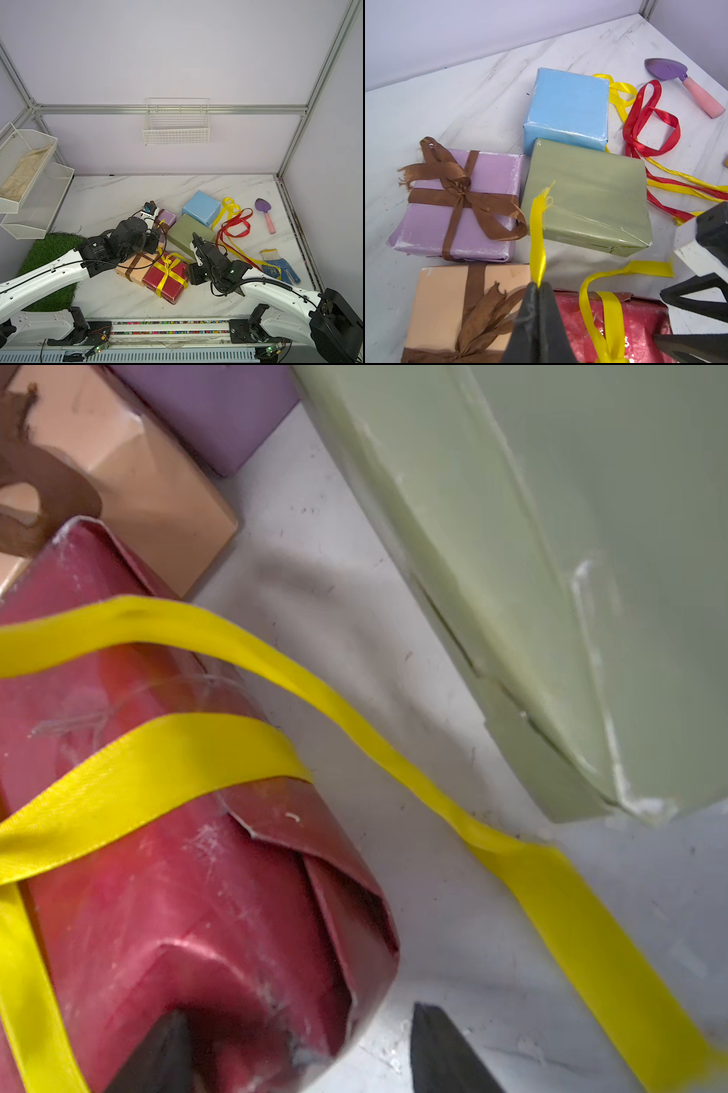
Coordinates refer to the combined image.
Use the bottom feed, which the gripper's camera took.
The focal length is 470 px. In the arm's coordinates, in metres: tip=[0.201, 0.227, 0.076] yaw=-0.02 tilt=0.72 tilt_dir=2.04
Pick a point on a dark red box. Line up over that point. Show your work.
Dark red box: pixel (216, 895)
Going straight down, the gripper lands at: (298, 1036)
Offset right in the picture ~ -0.013 m
Offset up in the picture ~ 0.027 m
Picture right, in the arm's axes = (cos(yaw), sin(yaw)) = (cos(-0.02), sin(-0.02)) = (1.000, -0.020)
Picture up, in the arm's axes = (-sin(yaw), cos(yaw)) = (0.020, 1.000)
Move = offset right * picture right + offset up * picture up = -0.013 * (1.000, -0.020) + 0.027 * (0.020, 1.000) = (-0.012, 0.027) m
Goal = tip + move = (0.201, 0.227) + (-0.012, 0.027) = (0.189, 0.254) m
Length of the move = sqrt((-0.012)**2 + 0.027**2) = 0.030 m
Lined up to begin with (within 0.02 m)? 0.030 >= 0.02, so no
